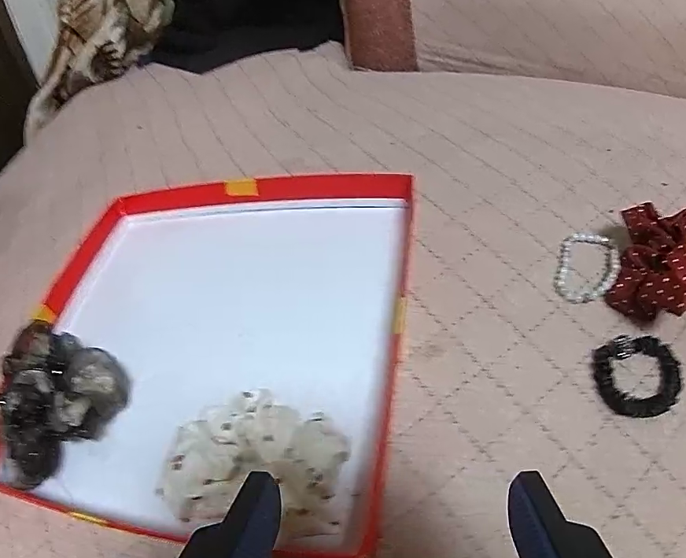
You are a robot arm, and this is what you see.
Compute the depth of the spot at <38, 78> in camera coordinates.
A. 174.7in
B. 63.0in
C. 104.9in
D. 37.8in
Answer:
D
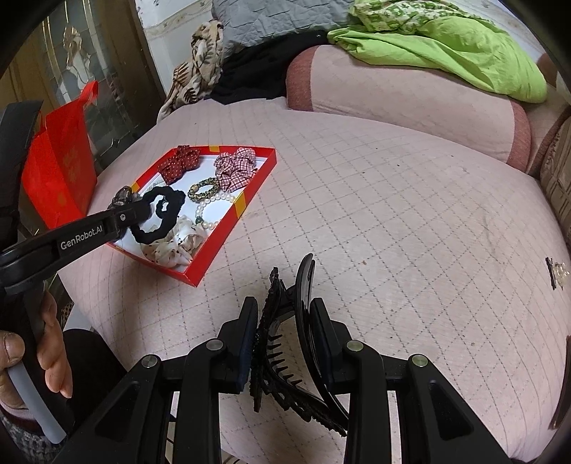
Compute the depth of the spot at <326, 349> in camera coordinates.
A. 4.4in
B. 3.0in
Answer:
B
